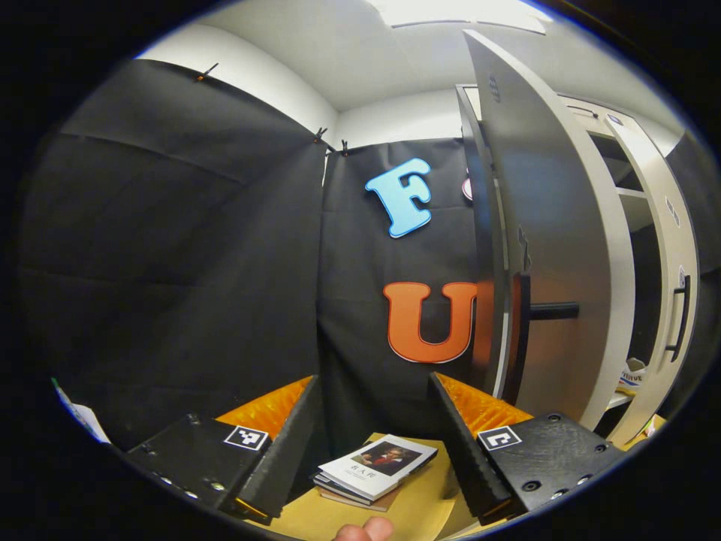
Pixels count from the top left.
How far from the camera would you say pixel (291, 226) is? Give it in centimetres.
~74.1cm.
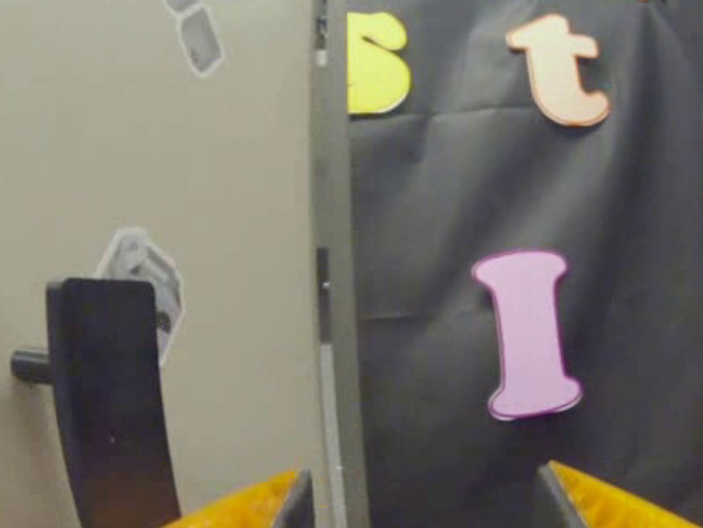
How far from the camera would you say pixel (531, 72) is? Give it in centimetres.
~88.8cm.
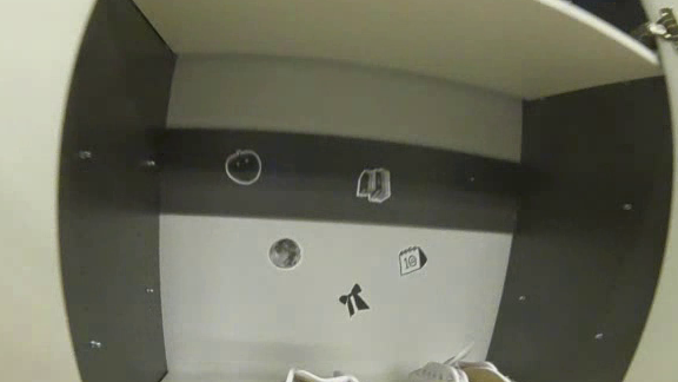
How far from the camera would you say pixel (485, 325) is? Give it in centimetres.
~49.3cm.
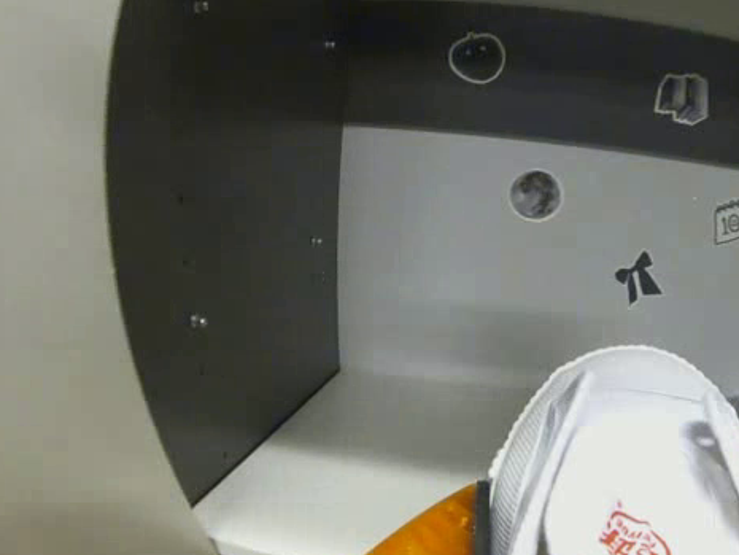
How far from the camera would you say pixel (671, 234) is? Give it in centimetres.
~33.4cm.
